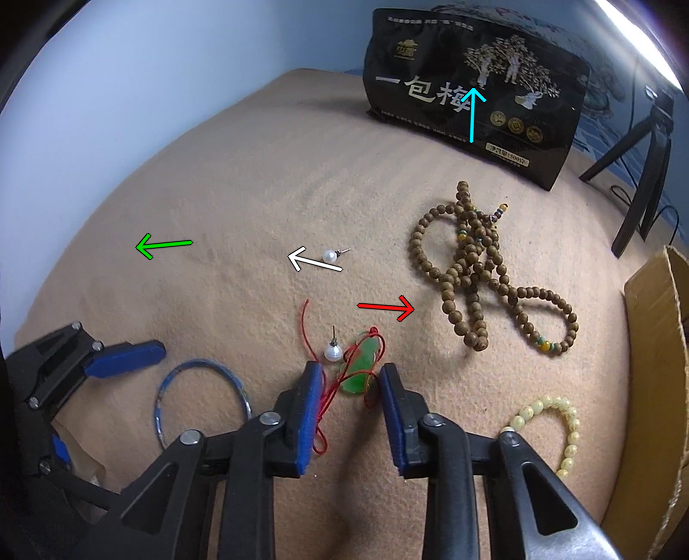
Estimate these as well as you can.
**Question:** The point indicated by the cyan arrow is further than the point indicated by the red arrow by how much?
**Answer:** approximately 0.036m

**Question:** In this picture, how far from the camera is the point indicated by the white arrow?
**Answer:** approximately 0.165m

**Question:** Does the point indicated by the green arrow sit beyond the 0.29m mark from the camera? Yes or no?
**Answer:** no

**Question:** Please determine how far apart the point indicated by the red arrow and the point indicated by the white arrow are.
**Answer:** approximately 0.082m

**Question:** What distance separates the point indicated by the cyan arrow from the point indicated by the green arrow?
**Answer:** approximately 0.359m

